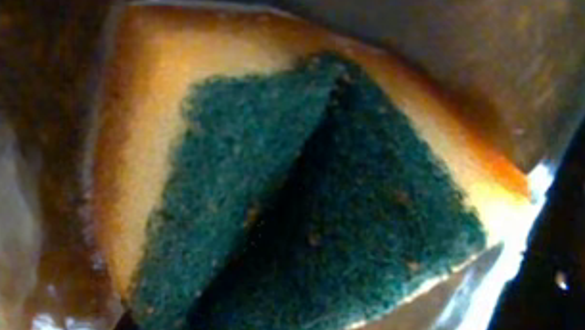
- distance from pixel (252, 127) to the green-and-yellow sponge located at (307, 192): 1.2 centimetres
- pixel (553, 114) vs the green-and-yellow sponge located at (307, 192) closest: the green-and-yellow sponge located at (307, 192)
- pixel (319, 215) camera range: 7.6 centimetres
